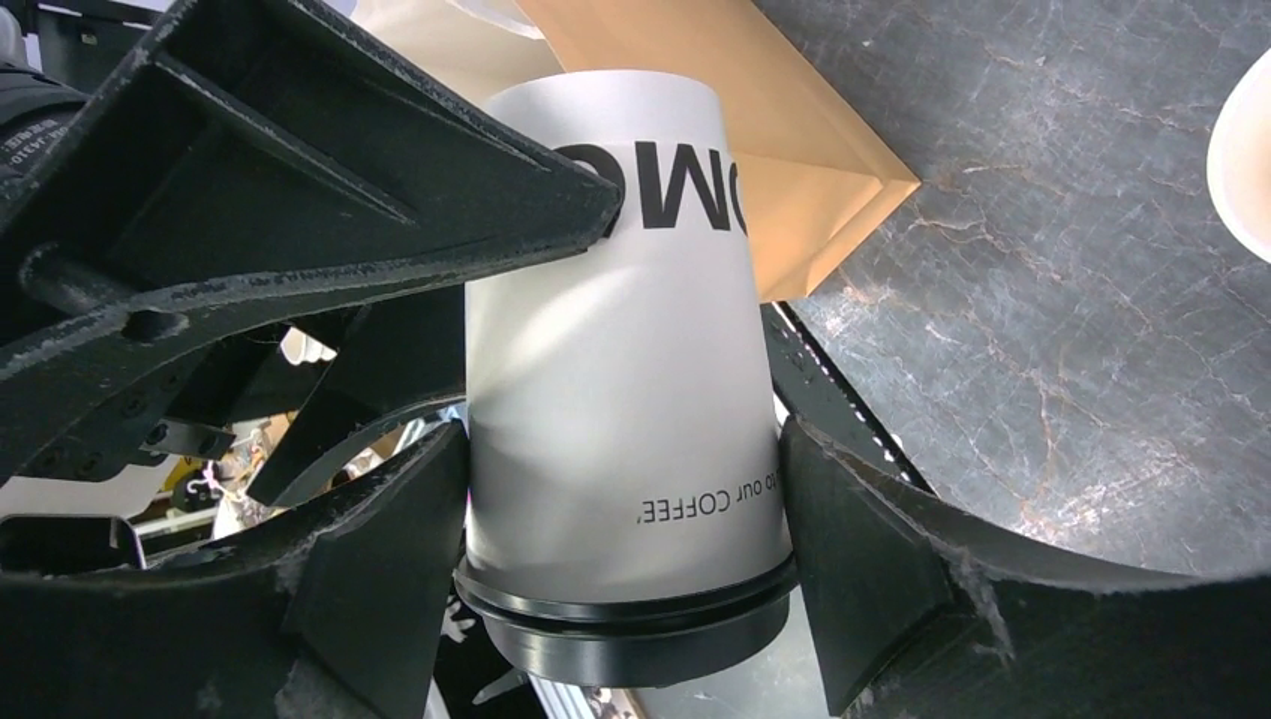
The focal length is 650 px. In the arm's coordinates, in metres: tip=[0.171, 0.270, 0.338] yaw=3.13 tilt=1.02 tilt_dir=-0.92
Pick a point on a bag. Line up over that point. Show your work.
Bag: pixel (828, 180)
Going straight down, the gripper lands at: (625, 434)
Error right in the image ≈ -0.073 m, ignoring height (the point only appears right of the landing spot because of the viewpoint)
Error up in the image ≈ 0.083 m
Image right, in the arm's axes = (cos(yaw), sin(yaw)) = (cos(3.13), sin(3.13)) = (-1.000, 0.012)
Image up, in the arm's axes = (-sin(yaw), cos(yaw)) = (-0.012, -1.000)
Move = error right · image right + error up · image up = -0.073 · (-1.000, 0.012) + 0.083 · (-0.012, -1.000) = (0.072, -0.084) m
Goal = tip + move = (0.171, 0.270) + (0.072, -0.084) = (0.243, 0.186) m
Length of the move = √(0.072² + (-0.084)²) = 0.111 m
Lined up before moving (within 0.02 m)? 0.111 ≥ 0.02, so no
